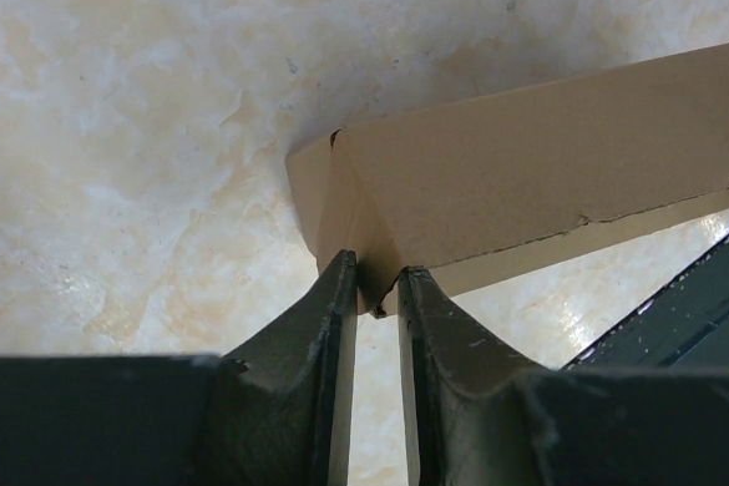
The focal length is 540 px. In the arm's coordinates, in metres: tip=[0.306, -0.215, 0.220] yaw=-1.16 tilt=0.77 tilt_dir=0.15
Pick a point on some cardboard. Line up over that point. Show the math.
Cardboard: pixel (487, 186)
Spot straight below the gripper: (377, 265)
Error right in the picture ≈ 0.031 m
Error up in the picture ≈ 0.021 m
Picture right, in the arm's axes = (cos(yaw), sin(yaw)) = (cos(-1.16), sin(-1.16)) = (0.399, -0.917)
Picture up, in the arm's axes = (-sin(yaw), cos(yaw)) = (0.917, 0.399)
Move = error right * picture right + error up * picture up = 0.031 * (0.399, -0.917) + 0.021 * (0.917, 0.399) = (0.032, -0.020) m
New position = tip + move = (0.306, -0.215) + (0.032, -0.020) = (0.338, -0.235) m
Distance to move = sqrt(0.032^2 + (-0.020)^2) = 0.038 m
Lined up before moving (within 0.02 m)? 0.038 >= 0.02, so no
